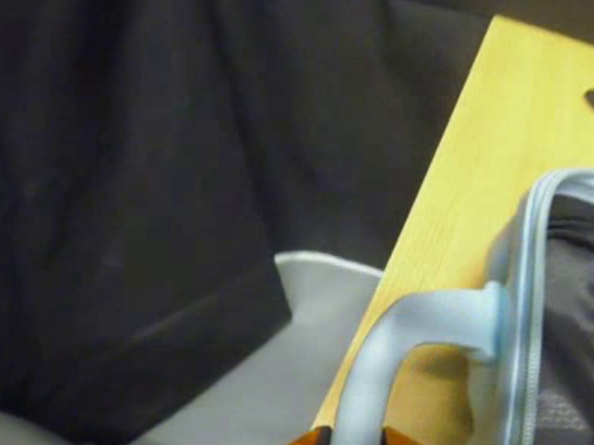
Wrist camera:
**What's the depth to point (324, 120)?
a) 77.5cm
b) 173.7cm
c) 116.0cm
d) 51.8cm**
a) 77.5cm

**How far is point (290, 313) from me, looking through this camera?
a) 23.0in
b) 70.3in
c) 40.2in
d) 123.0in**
c) 40.2in

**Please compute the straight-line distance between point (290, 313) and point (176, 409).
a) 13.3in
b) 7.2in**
a) 13.3in

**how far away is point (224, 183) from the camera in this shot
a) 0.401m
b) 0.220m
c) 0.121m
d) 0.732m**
d) 0.732m

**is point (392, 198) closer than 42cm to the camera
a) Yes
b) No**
b) No

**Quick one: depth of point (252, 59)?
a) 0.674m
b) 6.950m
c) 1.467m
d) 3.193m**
a) 0.674m

